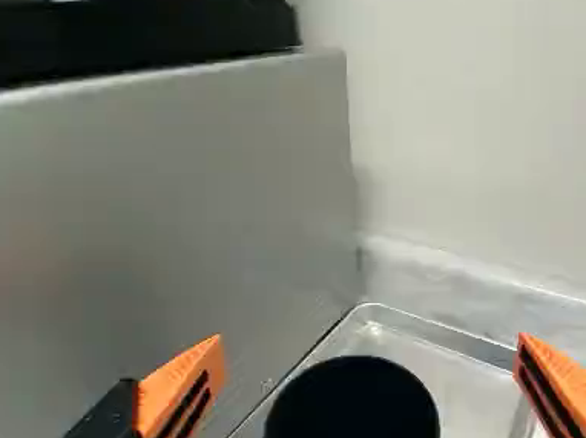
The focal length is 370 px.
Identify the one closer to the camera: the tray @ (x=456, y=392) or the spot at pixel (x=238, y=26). spot at pixel (x=238, y=26)
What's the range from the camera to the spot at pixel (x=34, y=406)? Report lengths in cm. 21.1
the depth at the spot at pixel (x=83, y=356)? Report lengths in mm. 227
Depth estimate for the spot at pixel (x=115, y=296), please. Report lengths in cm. 23.5
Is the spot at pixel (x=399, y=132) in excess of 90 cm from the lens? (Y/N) N.
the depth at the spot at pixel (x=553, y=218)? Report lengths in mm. 337
